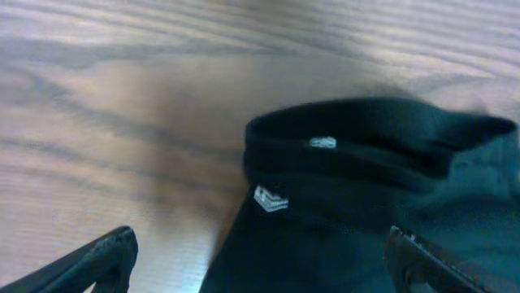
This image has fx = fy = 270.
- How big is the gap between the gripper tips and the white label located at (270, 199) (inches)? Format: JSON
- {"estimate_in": 1.6}
